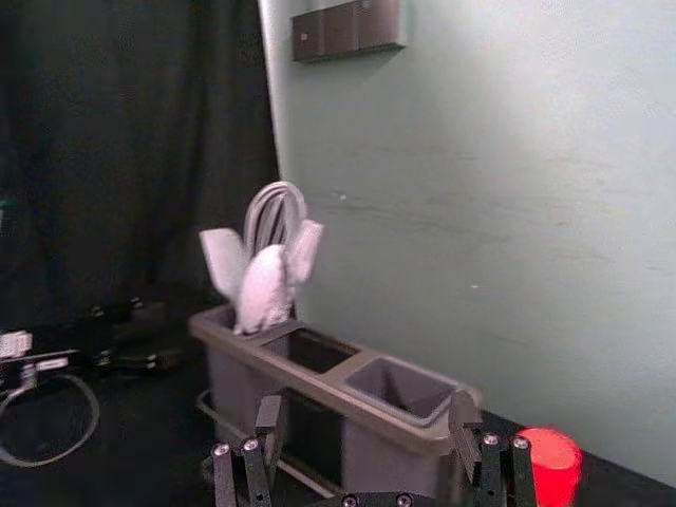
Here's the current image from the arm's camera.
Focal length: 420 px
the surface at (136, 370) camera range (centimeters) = 40.5
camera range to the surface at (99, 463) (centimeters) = 40.8
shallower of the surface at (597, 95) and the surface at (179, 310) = surface at (597, 95)
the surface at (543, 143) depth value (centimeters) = 65.4
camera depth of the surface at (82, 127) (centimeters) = 76.3
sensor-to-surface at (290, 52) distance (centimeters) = 91.7
